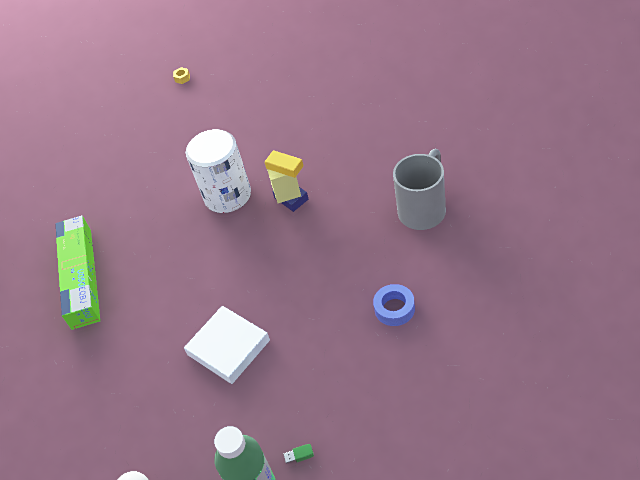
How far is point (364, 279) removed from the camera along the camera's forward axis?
3.785 feet

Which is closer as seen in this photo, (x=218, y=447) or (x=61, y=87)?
(x=218, y=447)

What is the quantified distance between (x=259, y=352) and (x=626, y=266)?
1.622 ft

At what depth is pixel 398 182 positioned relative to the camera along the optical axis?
1143 mm

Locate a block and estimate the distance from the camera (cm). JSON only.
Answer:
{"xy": [284, 164], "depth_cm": 119.3}

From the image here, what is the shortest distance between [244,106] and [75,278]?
0.419 metres

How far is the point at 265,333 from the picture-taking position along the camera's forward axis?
1099 mm

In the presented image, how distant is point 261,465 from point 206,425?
16.3cm

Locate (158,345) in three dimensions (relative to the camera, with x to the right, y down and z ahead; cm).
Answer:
(-21.8, 14.3, 113.7)

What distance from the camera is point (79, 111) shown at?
1467 millimetres

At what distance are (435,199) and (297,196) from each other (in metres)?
0.211

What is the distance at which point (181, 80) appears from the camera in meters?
1.464

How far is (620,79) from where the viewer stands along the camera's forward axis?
4.322 ft

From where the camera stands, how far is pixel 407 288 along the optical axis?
111.1cm

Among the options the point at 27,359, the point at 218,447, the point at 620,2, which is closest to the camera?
the point at 218,447

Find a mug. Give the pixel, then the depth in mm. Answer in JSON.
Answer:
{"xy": [420, 202], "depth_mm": 1146}

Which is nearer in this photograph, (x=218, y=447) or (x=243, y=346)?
(x=218, y=447)

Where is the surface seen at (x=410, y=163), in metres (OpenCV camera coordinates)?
(0.127, -0.107, 1.179)

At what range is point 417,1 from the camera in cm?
151.6
